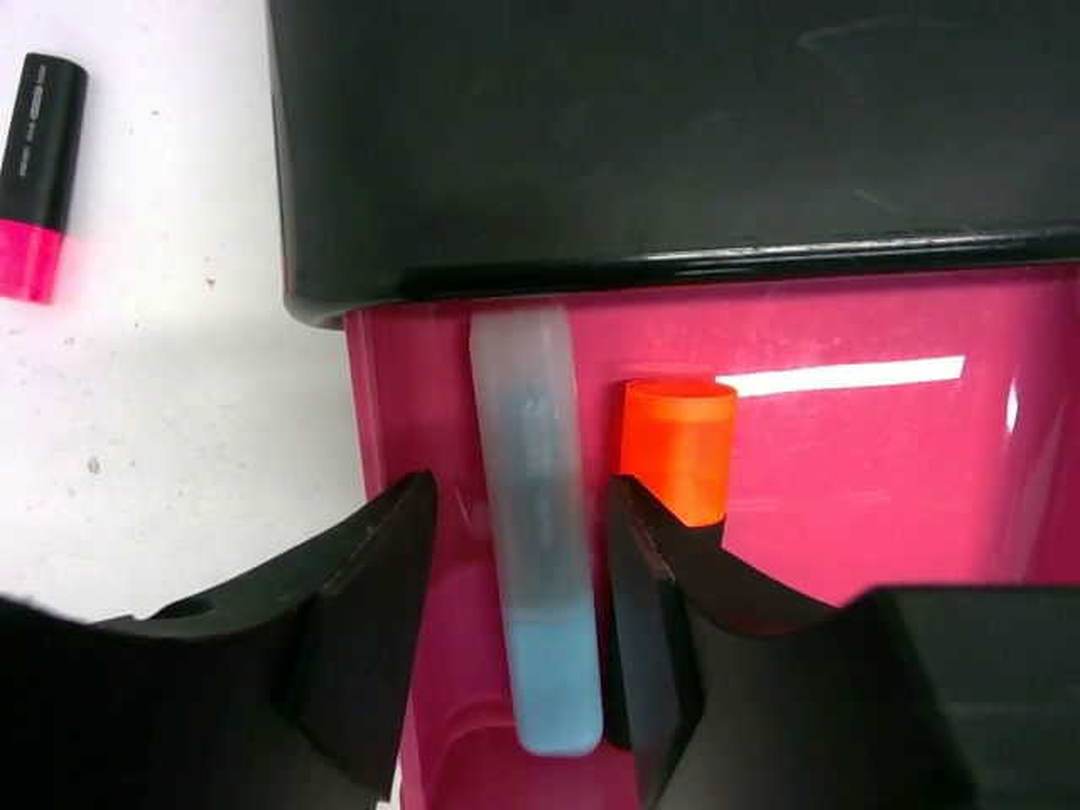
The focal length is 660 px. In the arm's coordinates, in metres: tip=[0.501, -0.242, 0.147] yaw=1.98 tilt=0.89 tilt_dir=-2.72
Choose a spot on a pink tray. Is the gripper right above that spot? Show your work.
Pink tray: pixel (908, 429)
Where the gripper would land: (519, 485)
Error right in the picture ≈ 0.096 m
Error up in the picture ≈ 0.012 m
Picture right, in the arm's axes = (cos(yaw), sin(yaw)) = (cos(1.98), sin(1.98)) = (-0.398, 0.917)
Picture up, in the arm's axes = (-sin(yaw), cos(yaw)) = (-0.917, -0.398)
Move = error right × picture right + error up × picture up = 0.096 × (-0.398, 0.917) + 0.012 × (-0.917, -0.398) = (-0.049, 0.083) m
Target = tip + move = (0.501, -0.242) + (-0.049, 0.083) = (0.452, -0.159) m
Length of the move = √((-0.049)² + 0.083²) = 0.096 m
Lined up (within 0.02 m)? 0.096 ≥ 0.02, so no
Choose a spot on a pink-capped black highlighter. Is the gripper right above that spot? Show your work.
Pink-capped black highlighter: pixel (46, 118)
Where the gripper would land: (519, 485)
Error right in the picture ≈ -0.208 m
Error up in the picture ≈ 0.143 m
Picture right, in the arm's axes = (cos(yaw), sin(yaw)) = (cos(1.98), sin(1.98)) = (-0.398, 0.917)
Picture up, in the arm's axes = (-sin(yaw), cos(yaw)) = (-0.917, -0.398)
Move = error right × picture right + error up × picture up = -0.208 × (-0.398, 0.917) + 0.143 × (-0.917, -0.398) = (-0.048, -0.248) m
Target = tip + move = (0.501, -0.242) + (-0.048, -0.248) = (0.453, -0.490) m
Length of the move = √((-0.048)² + (-0.248)²) = 0.253 m
Lined up (within 0.02 m)? 0.253 ≥ 0.02, so no
